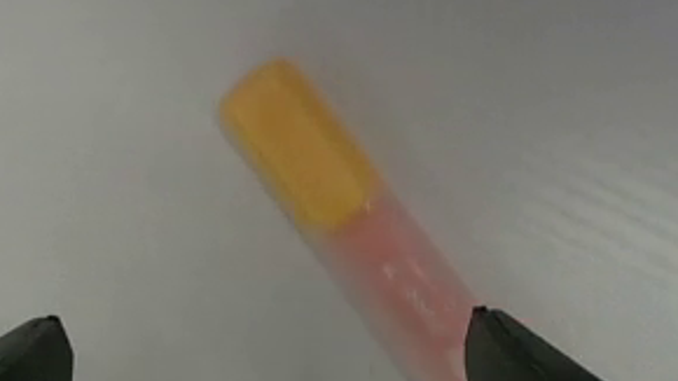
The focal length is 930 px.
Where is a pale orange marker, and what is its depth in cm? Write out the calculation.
Pixel: (286, 129)
Edges: (340, 277), (415, 222)
Apparent size = √((415 − 340)² + (277 − 222)²) = 93 px
True size ≈ 2.4 cm
Distance = focal length × true size ÷ apparent size = 930 × 2.4 ÷ 93 = 24.0 cm
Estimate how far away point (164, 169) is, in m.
0.247
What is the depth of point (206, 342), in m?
0.240
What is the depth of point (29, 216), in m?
0.254
